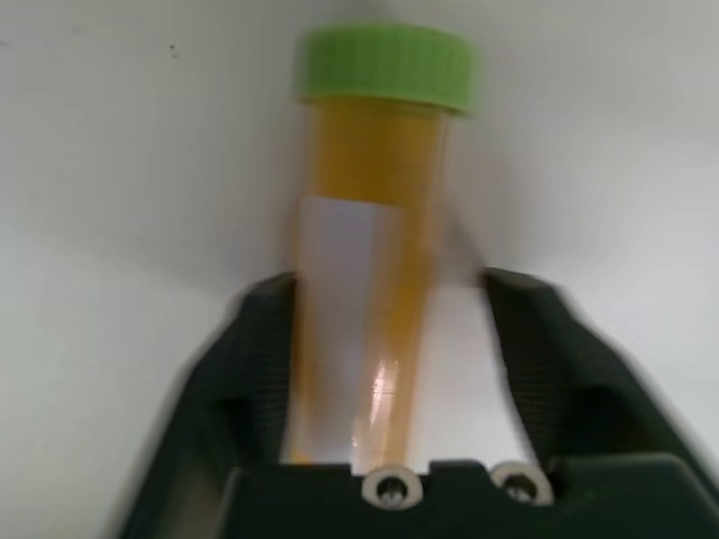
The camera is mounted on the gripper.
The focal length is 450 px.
Query: Can you tell how far pixel <416, 129> is from the camera (meters)? Digits only.
Result: 0.083
Query: Based on this photo, what's the distance between pixel <569, 207> and pixel <416, 129> (meters)? Digits only.
Result: 0.046
Query: how about pixel <140, 303>, is it farther than 0.2 m from the camera
(yes/no)
Result: no
Query: what is distance between pixel <289, 207> and pixel <163, 275>
Report lengths in meters. Digits only.
Result: 0.037
Query: Range to pixel <93, 431> (meters)? Digits only.
Result: 0.125
Query: What's the depth of pixel <636, 149> in this frame (meters)? Digits only.
Result: 0.103
